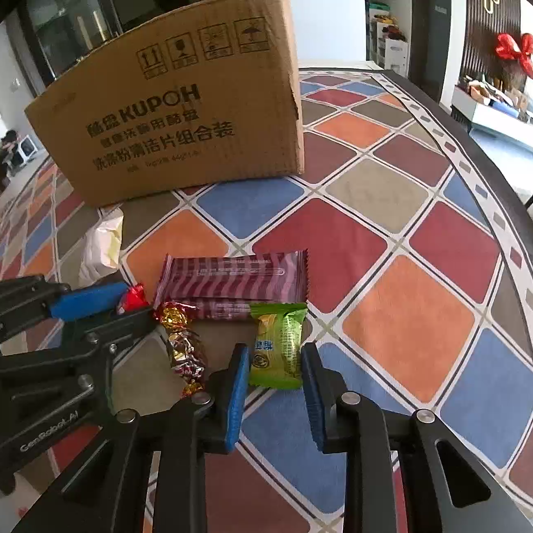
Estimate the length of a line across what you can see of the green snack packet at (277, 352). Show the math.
Physical size ≈ 4.1 cm
Edge pixels: (277, 388), (278, 303)
Size in the image = √((278 - 277)² + (388 - 303)²) = 85 px
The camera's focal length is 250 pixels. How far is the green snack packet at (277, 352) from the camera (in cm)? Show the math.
Distance from the camera = focal length · physical size / size in the image = 250 · 4.1 / 85 = 12.1 cm
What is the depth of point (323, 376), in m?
0.089
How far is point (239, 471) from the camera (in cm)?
10.0
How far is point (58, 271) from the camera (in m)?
0.188
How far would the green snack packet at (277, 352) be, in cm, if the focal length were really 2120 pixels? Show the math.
Distance from the camera = focal length · physical size / size in the image = 2120 · 4.1 / 85 = 102.3 cm
